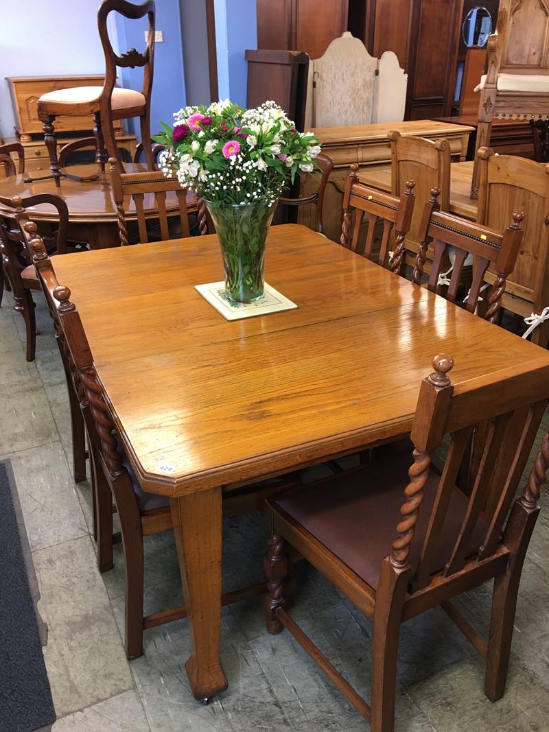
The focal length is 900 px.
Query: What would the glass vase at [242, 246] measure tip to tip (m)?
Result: 0.25m
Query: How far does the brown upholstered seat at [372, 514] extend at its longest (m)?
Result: 0.50m
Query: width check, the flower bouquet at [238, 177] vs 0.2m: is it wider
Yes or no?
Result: Yes
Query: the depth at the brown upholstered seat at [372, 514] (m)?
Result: 2.07m
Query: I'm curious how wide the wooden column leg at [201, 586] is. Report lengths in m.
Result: 0.08m
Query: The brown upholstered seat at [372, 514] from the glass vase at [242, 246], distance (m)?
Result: 0.77m
